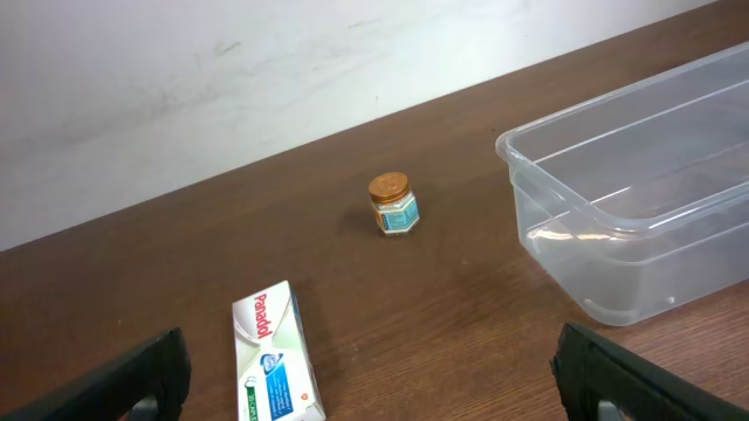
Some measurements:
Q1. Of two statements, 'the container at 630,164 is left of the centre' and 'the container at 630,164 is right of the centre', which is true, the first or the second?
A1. The second

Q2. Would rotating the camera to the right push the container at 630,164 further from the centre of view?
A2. No

